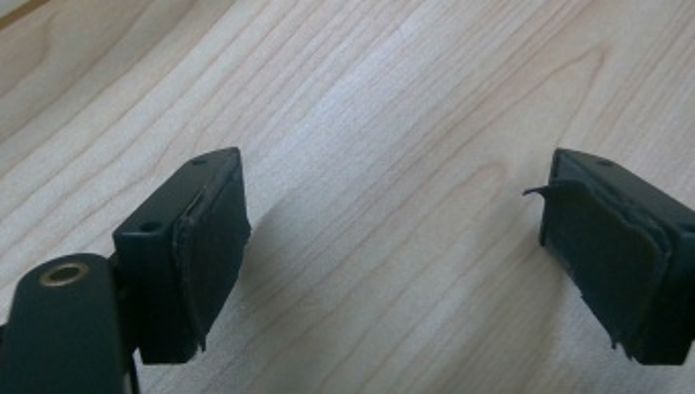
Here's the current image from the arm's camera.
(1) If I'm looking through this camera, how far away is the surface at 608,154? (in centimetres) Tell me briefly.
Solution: Somewhere near 10.9 centimetres.
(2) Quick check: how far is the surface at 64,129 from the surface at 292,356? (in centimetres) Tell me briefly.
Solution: Around 8.8 centimetres.
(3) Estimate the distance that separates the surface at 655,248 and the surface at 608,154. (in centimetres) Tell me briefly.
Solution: Somewhere around 5.3 centimetres.
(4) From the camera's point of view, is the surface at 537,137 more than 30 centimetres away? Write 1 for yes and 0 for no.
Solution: 0
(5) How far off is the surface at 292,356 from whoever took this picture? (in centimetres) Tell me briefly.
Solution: 9.8 centimetres from the camera.
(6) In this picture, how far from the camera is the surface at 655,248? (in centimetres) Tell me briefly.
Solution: 6.4 centimetres from the camera.
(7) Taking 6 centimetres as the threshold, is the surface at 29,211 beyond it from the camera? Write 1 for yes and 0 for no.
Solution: 1
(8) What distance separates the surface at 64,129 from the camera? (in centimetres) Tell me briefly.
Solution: 12.2 centimetres or so.
